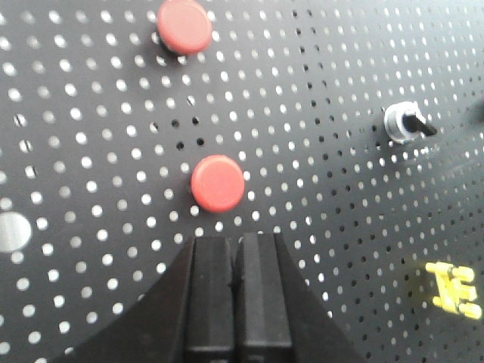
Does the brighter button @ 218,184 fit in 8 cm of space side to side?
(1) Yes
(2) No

1

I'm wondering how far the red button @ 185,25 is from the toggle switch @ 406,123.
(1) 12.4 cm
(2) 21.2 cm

2

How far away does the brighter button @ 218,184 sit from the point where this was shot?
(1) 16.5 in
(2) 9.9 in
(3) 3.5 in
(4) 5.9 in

2

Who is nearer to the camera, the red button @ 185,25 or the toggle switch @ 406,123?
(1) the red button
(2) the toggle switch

1

